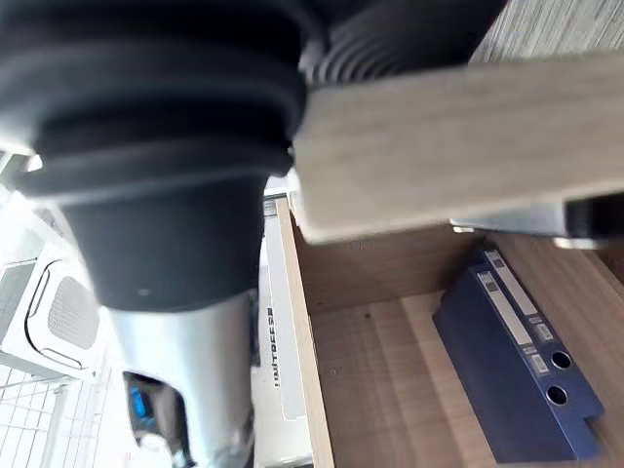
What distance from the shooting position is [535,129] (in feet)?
0.211

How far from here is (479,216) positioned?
0.085 meters

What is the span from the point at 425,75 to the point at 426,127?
1.4 centimetres

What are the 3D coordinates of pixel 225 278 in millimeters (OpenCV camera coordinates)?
(-17, 7, 65)

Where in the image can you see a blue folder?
[517,371]

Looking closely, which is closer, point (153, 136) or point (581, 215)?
point (153, 136)

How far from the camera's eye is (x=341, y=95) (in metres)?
0.077

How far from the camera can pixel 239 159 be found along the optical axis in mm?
57

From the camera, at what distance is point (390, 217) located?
74mm

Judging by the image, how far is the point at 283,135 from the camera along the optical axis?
2.54 inches

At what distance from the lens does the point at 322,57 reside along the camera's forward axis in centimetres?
8.0

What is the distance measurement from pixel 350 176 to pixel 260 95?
0.029 m

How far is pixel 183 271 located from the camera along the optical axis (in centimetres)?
6.2

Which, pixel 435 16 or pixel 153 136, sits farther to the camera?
pixel 435 16

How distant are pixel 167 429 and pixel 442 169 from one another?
0.095 m

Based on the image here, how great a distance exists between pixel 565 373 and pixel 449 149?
1.712 feet

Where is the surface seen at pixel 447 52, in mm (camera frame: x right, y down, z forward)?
(42, -57, 86)
